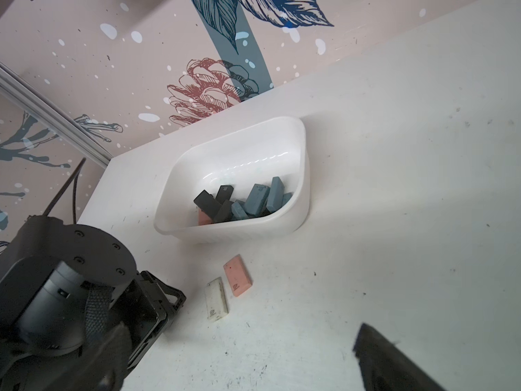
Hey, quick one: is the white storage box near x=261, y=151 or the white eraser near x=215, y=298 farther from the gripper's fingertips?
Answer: the white storage box
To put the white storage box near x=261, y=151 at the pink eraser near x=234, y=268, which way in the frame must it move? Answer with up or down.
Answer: down
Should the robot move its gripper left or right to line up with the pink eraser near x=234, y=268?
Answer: left
